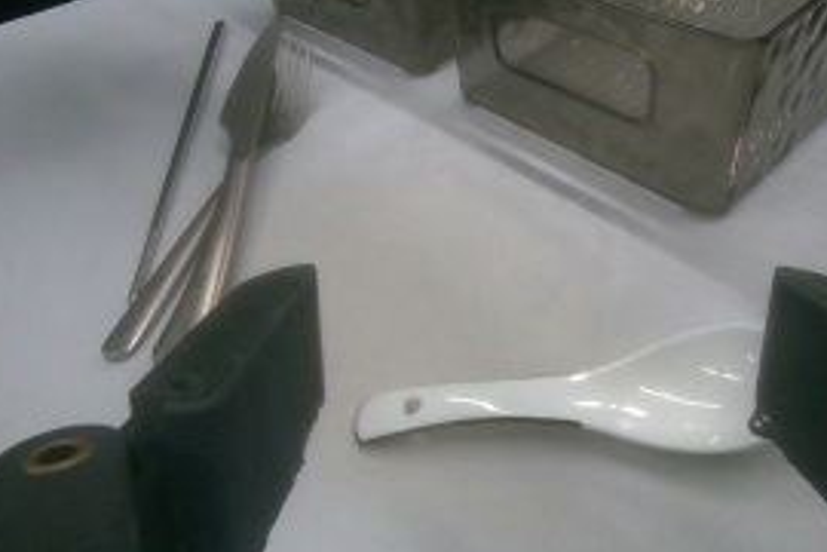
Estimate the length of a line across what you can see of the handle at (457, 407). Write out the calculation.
Physical span ≈ 6.7 cm
Edge pixels: (358, 416), (571, 397)
Apparent span = √((571 - 358)² + (416 - 397)²) = 214 px
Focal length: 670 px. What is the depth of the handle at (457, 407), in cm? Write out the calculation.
Distance = focal length · physical span / apparent span = 670 · 6.7 / 214 = 21.0 cm
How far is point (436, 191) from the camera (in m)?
0.293
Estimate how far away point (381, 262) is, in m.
0.265
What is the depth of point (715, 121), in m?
0.236
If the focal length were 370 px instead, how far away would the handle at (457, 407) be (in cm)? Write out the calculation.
Distance = focal length · physical span / apparent span = 370 · 6.7 / 214 = 11.6 cm
